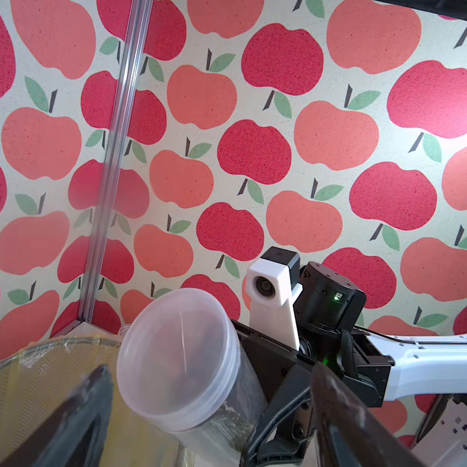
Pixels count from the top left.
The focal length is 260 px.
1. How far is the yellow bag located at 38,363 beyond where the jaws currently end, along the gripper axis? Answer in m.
0.162 metres
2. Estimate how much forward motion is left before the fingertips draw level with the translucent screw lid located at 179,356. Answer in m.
0.026 metres
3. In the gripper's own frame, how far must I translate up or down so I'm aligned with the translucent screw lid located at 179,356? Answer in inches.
Down: 0.9 inches
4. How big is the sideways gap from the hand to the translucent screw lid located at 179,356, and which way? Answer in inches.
Left: 0.6 inches
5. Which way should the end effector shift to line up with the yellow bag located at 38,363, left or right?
Left
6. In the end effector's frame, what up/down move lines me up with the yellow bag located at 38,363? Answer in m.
Down: 0.205 metres
